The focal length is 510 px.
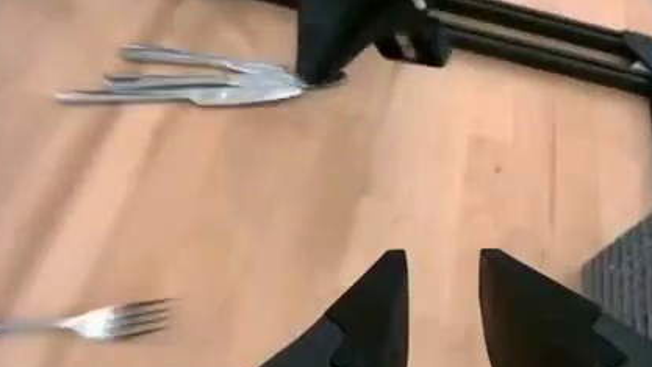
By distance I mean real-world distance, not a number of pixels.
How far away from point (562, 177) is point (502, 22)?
19.6 cm

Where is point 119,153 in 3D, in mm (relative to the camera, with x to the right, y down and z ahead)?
(-179, -26, 468)

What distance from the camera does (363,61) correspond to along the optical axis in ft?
1.762

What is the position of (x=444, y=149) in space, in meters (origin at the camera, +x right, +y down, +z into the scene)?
(0.119, -0.034, 0.492)

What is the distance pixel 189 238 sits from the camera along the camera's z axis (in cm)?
43.5

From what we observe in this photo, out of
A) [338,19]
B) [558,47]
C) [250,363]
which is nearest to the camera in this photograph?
[338,19]

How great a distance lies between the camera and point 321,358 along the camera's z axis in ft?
0.202

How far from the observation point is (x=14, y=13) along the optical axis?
21.04 inches

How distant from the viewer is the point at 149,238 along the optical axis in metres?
0.433

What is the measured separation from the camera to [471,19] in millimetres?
562

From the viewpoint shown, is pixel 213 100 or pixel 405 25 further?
pixel 213 100

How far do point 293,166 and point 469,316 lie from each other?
206 mm

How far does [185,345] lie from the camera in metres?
0.395

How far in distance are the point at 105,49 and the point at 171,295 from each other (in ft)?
0.860

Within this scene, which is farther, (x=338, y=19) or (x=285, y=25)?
(x=285, y=25)

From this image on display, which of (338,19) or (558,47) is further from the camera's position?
(558,47)

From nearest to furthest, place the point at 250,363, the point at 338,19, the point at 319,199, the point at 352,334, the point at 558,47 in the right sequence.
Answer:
the point at 352,334, the point at 338,19, the point at 250,363, the point at 319,199, the point at 558,47

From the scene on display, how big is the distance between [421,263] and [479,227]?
68mm

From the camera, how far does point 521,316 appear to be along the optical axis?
0.247 feet

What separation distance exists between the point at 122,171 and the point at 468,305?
0.319 metres

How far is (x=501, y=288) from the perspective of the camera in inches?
3.35

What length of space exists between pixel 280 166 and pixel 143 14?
228mm

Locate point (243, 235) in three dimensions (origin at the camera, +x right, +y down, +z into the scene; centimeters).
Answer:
(-6.8, 4.4, 43.9)
